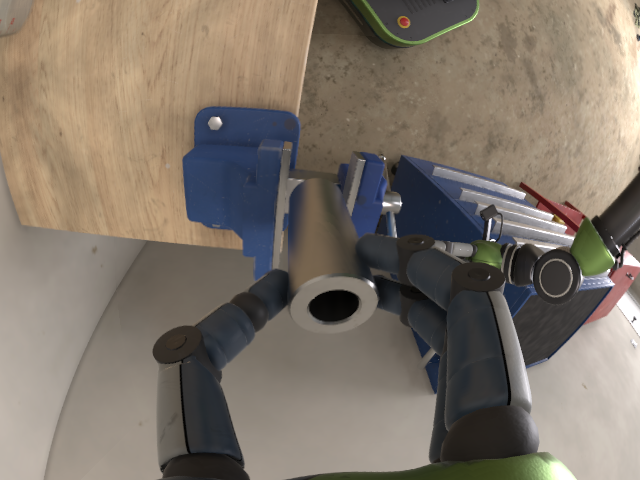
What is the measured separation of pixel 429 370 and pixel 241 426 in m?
0.584

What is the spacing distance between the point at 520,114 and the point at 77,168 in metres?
1.840

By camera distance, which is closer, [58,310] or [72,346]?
[58,310]

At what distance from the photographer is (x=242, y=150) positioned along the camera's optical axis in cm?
27.2

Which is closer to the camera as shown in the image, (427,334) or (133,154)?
(427,334)

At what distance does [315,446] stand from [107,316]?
0.777 metres

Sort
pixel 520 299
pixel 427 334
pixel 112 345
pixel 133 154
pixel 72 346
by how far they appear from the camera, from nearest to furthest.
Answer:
pixel 427 334 < pixel 133 154 < pixel 520 299 < pixel 72 346 < pixel 112 345

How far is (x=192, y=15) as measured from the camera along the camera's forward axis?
0.198 m

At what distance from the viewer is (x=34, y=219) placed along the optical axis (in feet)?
1.011

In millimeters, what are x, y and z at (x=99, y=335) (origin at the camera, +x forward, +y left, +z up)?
(600, 718, -311)

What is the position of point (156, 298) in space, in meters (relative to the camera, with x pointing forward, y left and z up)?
(0.789, 0.580, -0.207)

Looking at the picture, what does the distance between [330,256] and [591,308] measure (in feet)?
3.796

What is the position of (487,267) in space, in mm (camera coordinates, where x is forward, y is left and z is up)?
(71, -53, -9)

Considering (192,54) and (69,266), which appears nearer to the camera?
(192,54)

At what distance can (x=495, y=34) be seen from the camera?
0.823 metres

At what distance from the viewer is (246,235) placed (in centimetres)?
23.2

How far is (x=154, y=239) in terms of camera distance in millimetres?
369

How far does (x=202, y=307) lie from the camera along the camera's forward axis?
2.657 feet

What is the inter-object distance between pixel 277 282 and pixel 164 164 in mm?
296

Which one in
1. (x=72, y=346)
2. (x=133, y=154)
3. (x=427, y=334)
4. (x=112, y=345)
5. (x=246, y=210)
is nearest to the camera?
(x=427, y=334)

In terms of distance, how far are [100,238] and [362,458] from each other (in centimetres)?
101.9

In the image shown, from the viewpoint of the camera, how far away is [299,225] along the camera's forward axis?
13.6 centimetres

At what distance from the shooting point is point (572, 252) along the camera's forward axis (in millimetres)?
211
